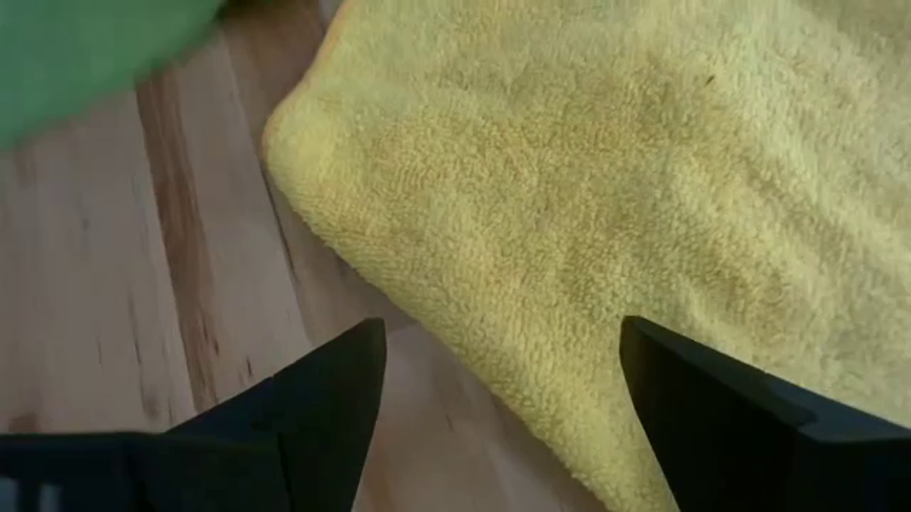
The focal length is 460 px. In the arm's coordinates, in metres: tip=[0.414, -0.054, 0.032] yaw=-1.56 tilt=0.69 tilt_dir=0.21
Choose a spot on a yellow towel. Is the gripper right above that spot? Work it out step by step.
Yellow towel: at (598, 201)
Spot straight below the gripper: (511, 354)
Gap right in the image ≈ 0.031 m
Gap up in the image ≈ 0.050 m
Image right, in the arm's axes = (cos(yaw), sin(yaw)) = (cos(-1.56), sin(-1.56)) = (0.011, -1.000)
Image up, in the arm's axes = (-sin(yaw), cos(yaw)) = (1.000, 0.011)
Move = gap right · image right + gap up · image up = 0.031 · (0.011, -1.000) + 0.050 · (1.000, 0.011) = (0.050, -0.030) m
Goal = tip + move = (0.414, -0.054) + (0.050, -0.030) = (0.464, -0.084) m
Distance to move = √(0.050² + (-0.030)²) = 0.058 m
Lined up (within 0.02 m)? 0.058 ≥ 0.02, so no
